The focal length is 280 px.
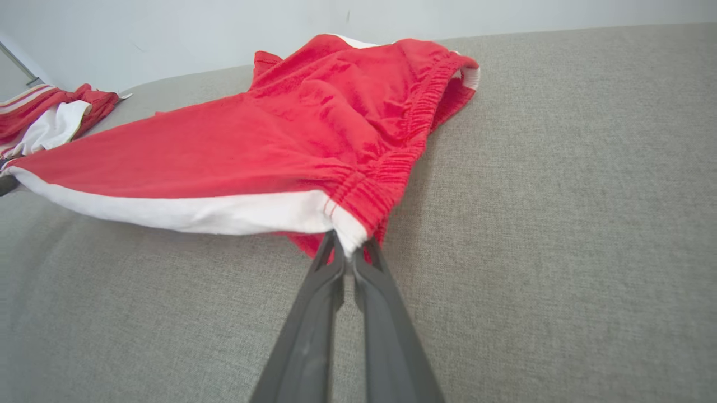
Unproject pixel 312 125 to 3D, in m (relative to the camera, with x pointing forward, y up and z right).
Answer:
(0.212, 0.058, -0.034)

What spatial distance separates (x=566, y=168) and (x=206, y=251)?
224mm

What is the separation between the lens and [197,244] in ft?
0.598

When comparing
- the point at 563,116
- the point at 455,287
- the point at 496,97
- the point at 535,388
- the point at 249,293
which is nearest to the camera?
the point at 535,388

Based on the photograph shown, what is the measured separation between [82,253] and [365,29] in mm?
510

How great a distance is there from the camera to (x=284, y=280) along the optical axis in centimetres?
15.3

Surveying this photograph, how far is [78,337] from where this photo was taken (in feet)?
0.565

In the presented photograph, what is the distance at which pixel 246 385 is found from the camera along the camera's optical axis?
0.129m

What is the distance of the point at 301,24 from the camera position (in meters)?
0.518

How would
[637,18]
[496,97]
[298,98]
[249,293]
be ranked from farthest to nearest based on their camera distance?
[637,18]
[298,98]
[496,97]
[249,293]

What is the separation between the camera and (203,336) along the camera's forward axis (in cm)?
14.8

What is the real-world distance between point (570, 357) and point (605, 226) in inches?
2.60

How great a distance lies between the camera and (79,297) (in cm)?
18.8

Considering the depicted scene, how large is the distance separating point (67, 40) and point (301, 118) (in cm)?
95.9

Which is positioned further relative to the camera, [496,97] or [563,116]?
[496,97]

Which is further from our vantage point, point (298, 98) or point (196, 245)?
point (298, 98)

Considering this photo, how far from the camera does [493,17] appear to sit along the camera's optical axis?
1.397ft

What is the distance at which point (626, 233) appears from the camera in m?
0.124

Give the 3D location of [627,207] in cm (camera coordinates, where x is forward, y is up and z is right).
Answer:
(13.2, -0.3, 13.5)

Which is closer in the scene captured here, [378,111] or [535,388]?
[535,388]

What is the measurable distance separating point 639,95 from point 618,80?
2.2cm

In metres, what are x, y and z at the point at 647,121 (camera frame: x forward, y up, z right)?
(0.163, 0.050, 0.183)

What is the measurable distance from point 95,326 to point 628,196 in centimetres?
32.4
